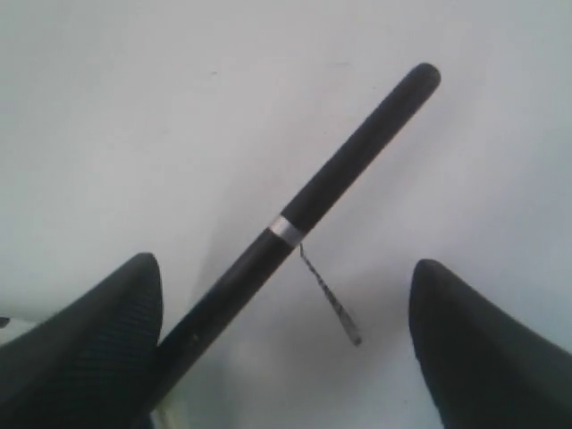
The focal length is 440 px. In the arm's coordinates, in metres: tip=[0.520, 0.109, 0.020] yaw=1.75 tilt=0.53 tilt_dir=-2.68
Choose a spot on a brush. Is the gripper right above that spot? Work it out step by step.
Brush: at (296, 220)
Going straight down, the gripper lands at: (294, 303)
Error right in the picture ≈ 0.005 m
Error up in the picture ≈ 0.023 m
Picture right, in the arm's axes = (cos(yaw), sin(yaw)) = (cos(1.75), sin(1.75)) = (-0.178, 0.984)
Picture up, in the arm's axes = (-sin(yaw), cos(yaw)) = (-0.984, -0.178)
Move = error right × picture right + error up × picture up = 0.005 × (-0.178, 0.984) + 0.023 × (-0.984, -0.178) = (-0.024, 0.001) m
New position = tip + move = (0.520, 0.109) + (-0.024, 0.001) = (0.496, 0.110) m
Length of the move = √((-0.024)² + 0.001²) = 0.024 m
Lined up (within 0.02 m)? 0.024 ≥ 0.02, so no
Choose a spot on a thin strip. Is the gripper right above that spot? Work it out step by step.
Thin strip: at (330, 299)
Going straight down, the gripper lands at: (294, 303)
Error right in the picture ≈ 0.012 m
Error up in the picture ≈ 0.002 m
Picture right, in the arm's axes = (cos(yaw), sin(yaw)) = (cos(1.75), sin(1.75)) = (-0.178, 0.984)
Picture up, in the arm's axes = (-sin(yaw), cos(yaw)) = (-0.984, -0.178)
Move = error right × picture right + error up × picture up = 0.012 × (-0.178, 0.984) + 0.002 × (-0.984, -0.178) = (-0.004, 0.011) m
New position = tip + move = (0.520, 0.109) + (-0.004, 0.011) = (0.516, 0.120) m
Length of the move = √((-0.004)² + 0.011²) = 0.012 m
Lined up (within 0.02 m)? 0.012 < 0.02, so yes
